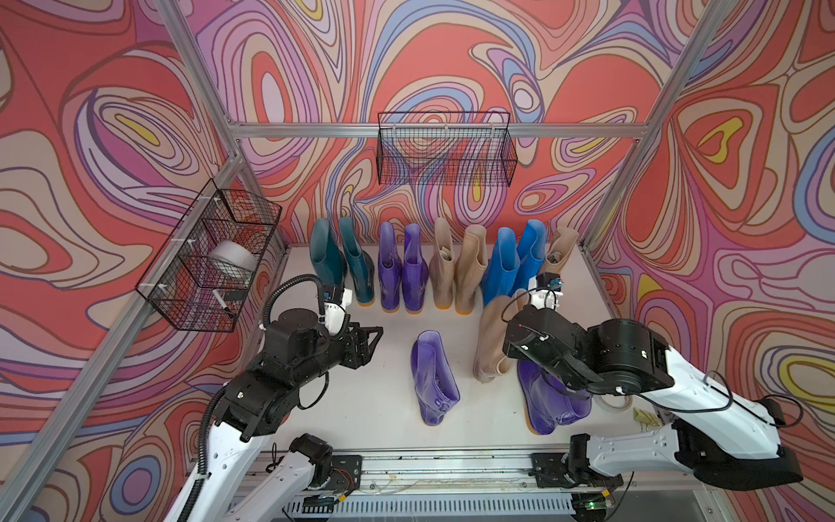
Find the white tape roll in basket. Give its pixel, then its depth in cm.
(231, 252), 74.9 cm
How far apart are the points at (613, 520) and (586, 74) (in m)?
1.047
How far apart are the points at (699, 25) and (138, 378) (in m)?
1.435
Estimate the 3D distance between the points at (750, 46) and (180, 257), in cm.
125.8
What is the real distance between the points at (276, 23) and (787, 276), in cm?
116.6
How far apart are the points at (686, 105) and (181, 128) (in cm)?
123.6
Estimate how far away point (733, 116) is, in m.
0.677
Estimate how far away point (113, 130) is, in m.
0.580
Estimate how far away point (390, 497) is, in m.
0.723
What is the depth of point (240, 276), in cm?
73.7
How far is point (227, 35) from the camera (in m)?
0.748
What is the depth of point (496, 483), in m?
0.742
